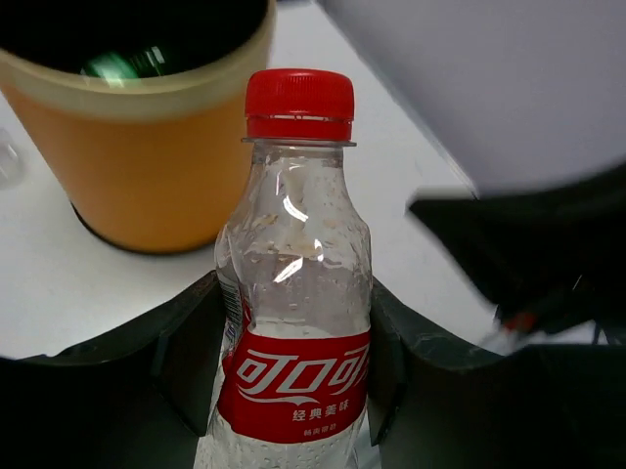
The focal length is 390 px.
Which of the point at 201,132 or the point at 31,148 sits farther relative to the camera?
the point at 31,148

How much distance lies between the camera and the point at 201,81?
25.6 centimetres

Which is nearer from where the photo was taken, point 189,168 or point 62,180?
point 189,168

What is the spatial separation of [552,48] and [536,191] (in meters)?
0.401

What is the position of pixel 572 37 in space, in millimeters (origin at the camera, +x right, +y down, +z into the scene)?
(325, -244, 462)

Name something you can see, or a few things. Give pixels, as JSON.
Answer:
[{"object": "clear plastic bottle", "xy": [294, 294]}]

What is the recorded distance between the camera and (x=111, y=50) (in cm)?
40.3

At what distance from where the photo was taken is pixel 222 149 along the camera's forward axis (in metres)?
0.339

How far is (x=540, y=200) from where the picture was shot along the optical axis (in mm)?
197

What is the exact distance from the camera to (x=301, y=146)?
0.357ft

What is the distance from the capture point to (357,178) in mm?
570

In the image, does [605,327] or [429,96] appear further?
[429,96]

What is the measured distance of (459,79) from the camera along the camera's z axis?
1.995ft

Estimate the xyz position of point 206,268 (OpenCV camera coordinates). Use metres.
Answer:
(-0.120, 0.037, 0.468)

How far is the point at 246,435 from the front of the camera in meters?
0.107

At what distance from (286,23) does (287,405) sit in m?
0.722

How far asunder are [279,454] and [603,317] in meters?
0.166

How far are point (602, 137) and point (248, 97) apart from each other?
0.542 m
